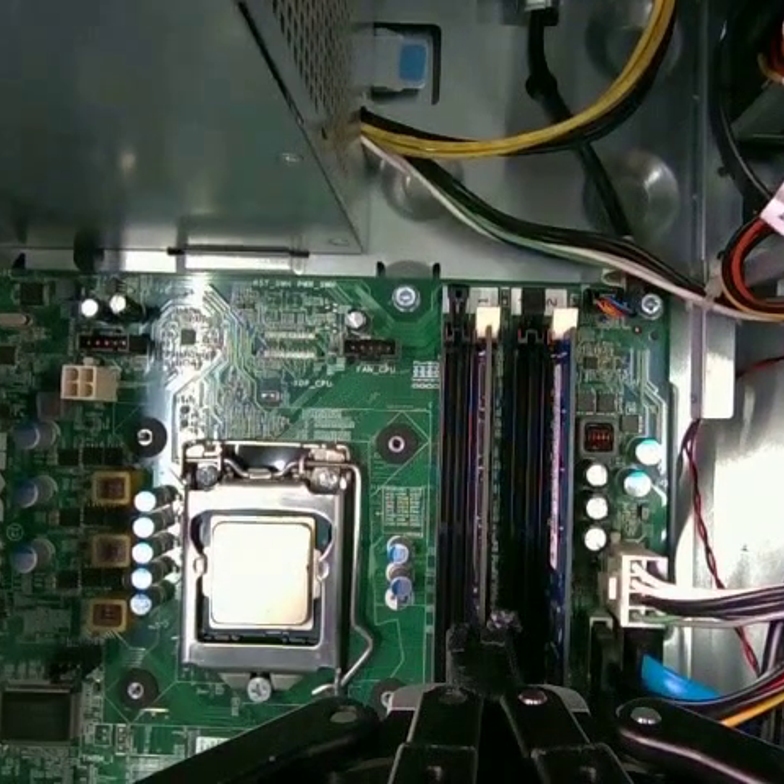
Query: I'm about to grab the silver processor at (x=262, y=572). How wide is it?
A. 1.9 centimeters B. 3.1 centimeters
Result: B.
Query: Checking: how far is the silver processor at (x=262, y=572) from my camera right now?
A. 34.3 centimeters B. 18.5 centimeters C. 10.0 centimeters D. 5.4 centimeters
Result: B.
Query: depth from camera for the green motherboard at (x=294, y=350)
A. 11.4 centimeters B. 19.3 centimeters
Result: B.
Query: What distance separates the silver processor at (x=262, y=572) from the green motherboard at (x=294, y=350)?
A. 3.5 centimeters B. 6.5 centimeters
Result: B.
